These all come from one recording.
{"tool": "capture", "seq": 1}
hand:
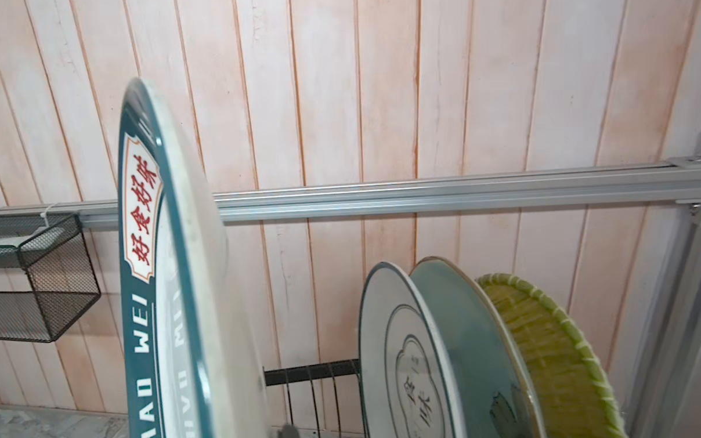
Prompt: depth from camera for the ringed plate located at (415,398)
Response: 31.7 cm

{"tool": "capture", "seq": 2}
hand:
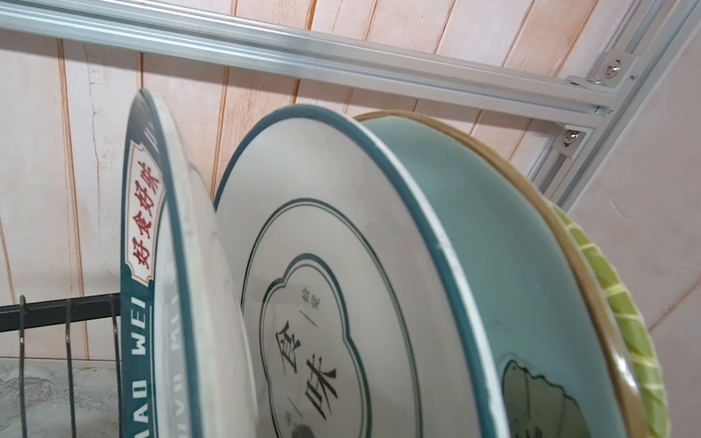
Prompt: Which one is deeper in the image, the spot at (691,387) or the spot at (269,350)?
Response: the spot at (691,387)

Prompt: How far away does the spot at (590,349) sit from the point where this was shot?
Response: 10.4 cm

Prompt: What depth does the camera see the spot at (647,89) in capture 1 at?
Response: 48.3 cm

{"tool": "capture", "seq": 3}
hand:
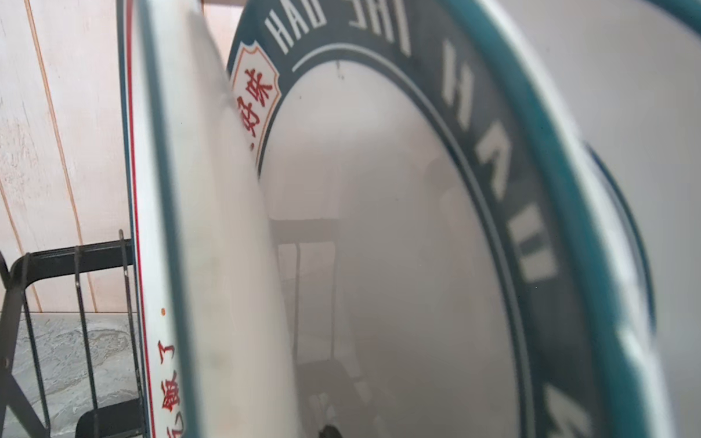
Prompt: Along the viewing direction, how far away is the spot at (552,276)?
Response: 5.1 cm

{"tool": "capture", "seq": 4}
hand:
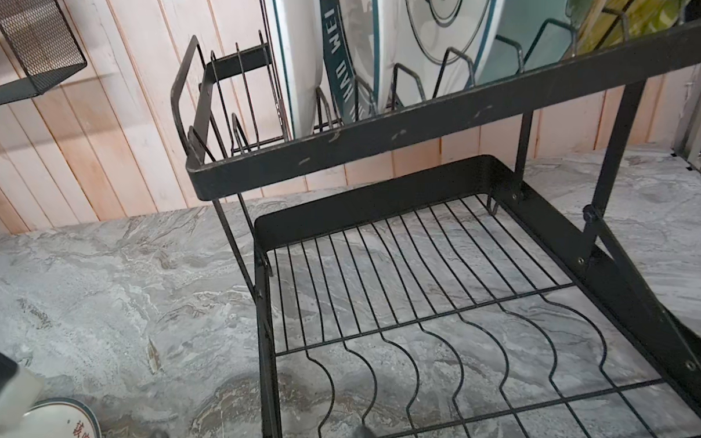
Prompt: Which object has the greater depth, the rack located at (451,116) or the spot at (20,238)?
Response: the spot at (20,238)

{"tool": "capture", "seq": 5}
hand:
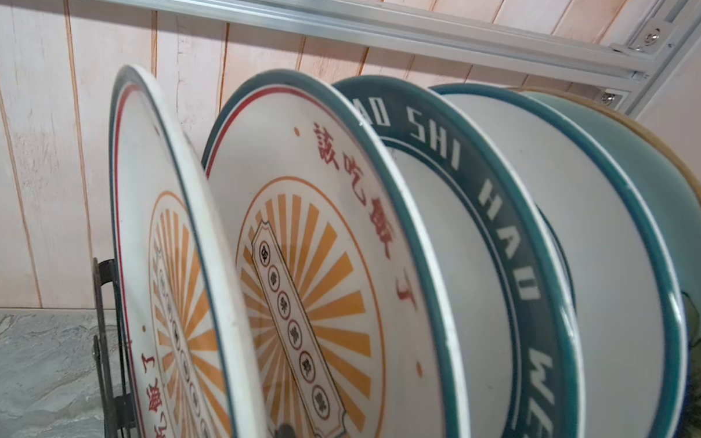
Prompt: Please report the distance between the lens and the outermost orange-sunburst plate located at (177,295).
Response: 14.3 cm

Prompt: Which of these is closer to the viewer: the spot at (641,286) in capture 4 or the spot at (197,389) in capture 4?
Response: the spot at (641,286) in capture 4

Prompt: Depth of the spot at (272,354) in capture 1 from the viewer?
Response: 61.2 cm

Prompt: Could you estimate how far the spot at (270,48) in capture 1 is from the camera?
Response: 46.7 cm

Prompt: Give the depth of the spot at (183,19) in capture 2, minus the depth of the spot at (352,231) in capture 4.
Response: -24.1 cm

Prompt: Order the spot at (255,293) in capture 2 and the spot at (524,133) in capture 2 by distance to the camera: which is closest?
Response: the spot at (255,293) in capture 2

